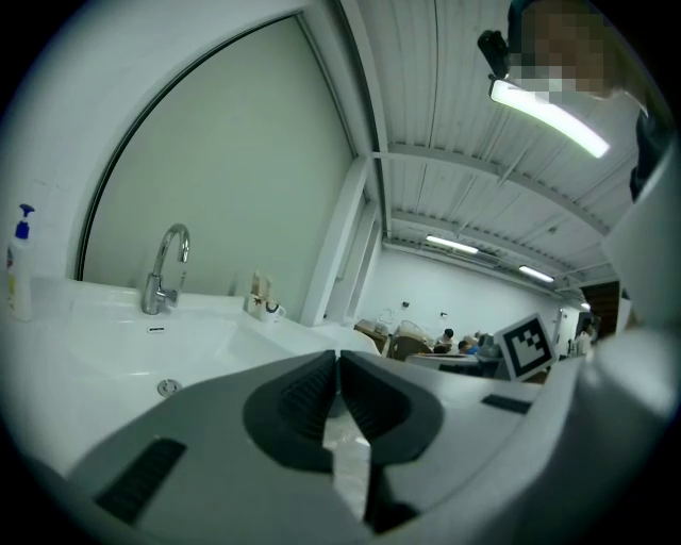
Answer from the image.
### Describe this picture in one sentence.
A fisheye view past a dark-tipped gripper shows a white washbasin beside a large mirror-like panel, with people in the background of a white room with a ribbed ceiling.

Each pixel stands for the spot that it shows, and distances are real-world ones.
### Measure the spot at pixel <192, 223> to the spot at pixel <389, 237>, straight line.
4.2 metres

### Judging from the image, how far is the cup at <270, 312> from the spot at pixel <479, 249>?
4.4 metres

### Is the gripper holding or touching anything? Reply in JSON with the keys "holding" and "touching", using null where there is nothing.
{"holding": null, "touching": null}

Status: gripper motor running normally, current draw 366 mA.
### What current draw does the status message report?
366 mA

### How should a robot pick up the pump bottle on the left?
Grip its body, avoiding the pump.

